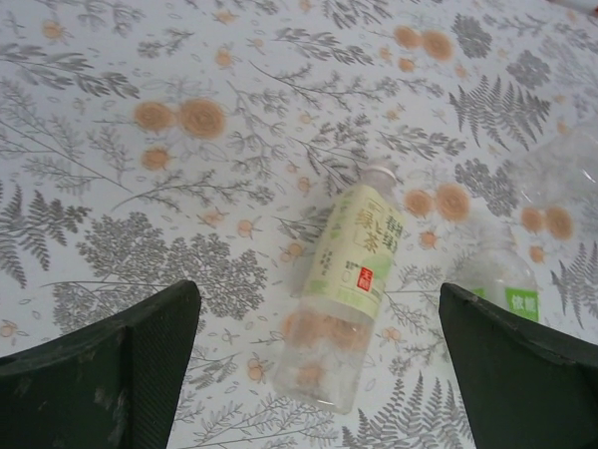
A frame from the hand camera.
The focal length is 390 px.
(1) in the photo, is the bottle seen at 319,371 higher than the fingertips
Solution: No.
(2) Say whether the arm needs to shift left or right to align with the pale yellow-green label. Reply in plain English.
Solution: The answer is right.
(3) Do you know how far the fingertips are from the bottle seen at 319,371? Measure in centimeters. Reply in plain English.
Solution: My estimate: 18.1 cm.
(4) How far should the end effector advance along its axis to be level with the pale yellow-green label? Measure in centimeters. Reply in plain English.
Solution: Approximately 12.1 cm.
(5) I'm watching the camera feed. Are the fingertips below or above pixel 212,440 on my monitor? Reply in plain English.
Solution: In the image, the fingertips are above pixel 212,440.
